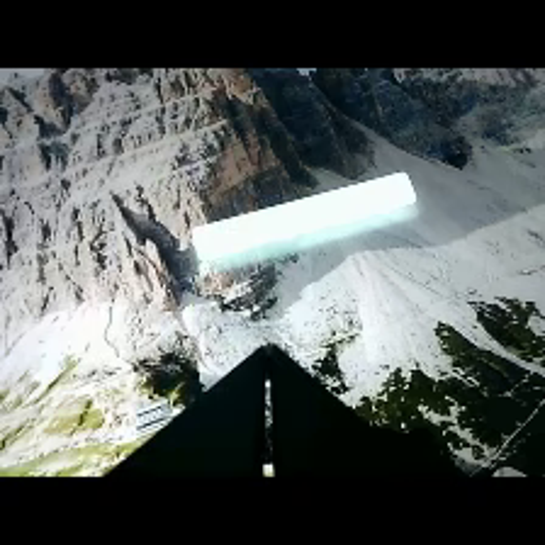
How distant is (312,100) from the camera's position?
0.67m

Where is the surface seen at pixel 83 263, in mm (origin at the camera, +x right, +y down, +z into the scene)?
(-173, -17, 594)

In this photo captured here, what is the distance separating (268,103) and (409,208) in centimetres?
20.1

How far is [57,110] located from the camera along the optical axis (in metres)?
0.65

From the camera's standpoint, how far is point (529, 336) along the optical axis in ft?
1.80

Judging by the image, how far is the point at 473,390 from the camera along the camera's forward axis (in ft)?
1.73

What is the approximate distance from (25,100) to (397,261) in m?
0.44

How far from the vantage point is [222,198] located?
62.2 centimetres

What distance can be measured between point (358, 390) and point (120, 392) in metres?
0.22

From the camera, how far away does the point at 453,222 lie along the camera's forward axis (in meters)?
0.59

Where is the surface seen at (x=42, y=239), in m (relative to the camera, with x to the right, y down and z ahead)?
(-0.218, -0.043, 0.601)

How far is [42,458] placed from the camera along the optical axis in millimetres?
532

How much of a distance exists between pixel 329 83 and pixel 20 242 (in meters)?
0.39

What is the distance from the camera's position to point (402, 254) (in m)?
0.58

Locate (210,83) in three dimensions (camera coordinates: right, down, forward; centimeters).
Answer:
(-5.0, -22.7, 67.1)

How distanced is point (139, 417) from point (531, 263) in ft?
1.33

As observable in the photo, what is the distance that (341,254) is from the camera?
584 millimetres

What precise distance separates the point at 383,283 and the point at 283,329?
0.11 m
